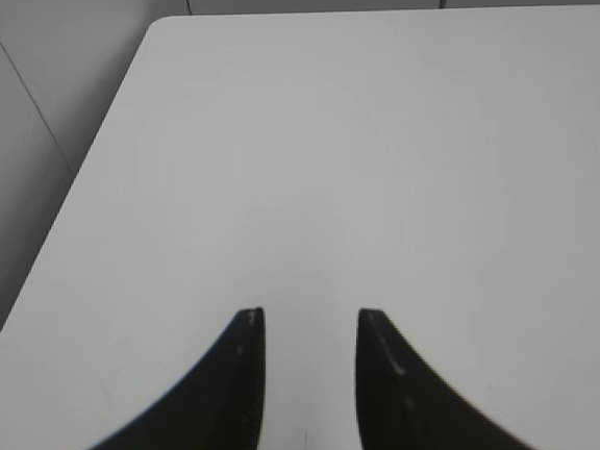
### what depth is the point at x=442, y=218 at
43.7 cm

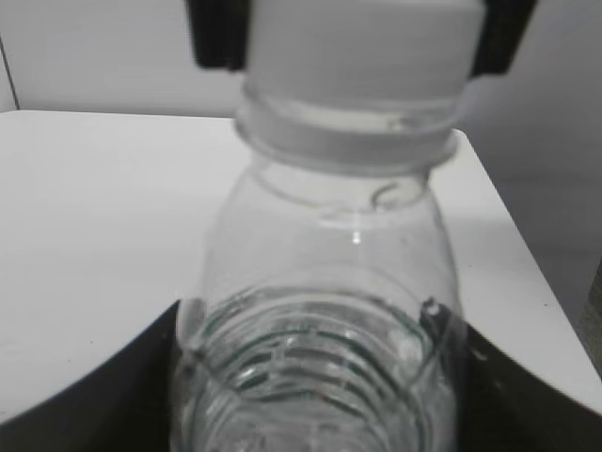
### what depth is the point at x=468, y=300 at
26.6 cm

